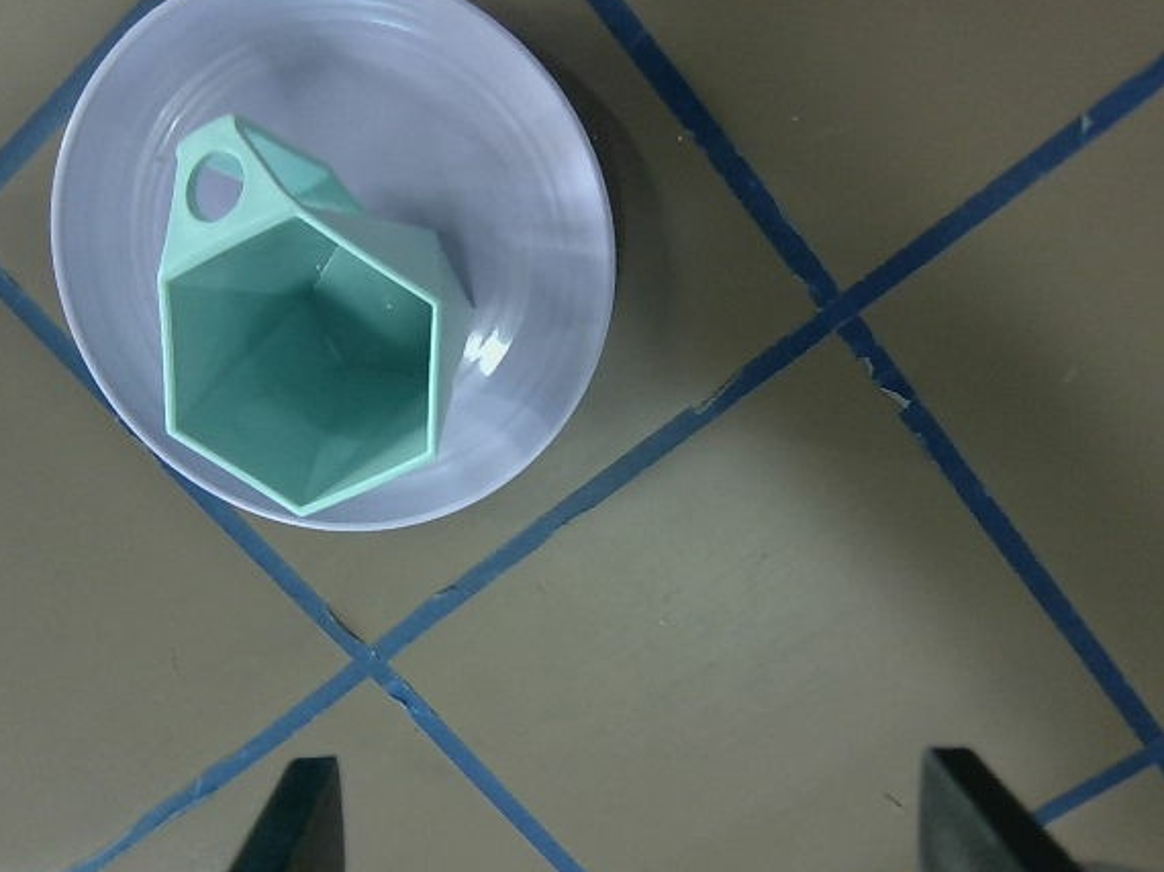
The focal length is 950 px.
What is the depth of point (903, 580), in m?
0.383
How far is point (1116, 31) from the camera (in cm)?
31.6
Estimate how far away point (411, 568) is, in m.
0.397
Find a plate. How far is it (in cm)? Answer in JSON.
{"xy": [389, 78], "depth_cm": 33.2}
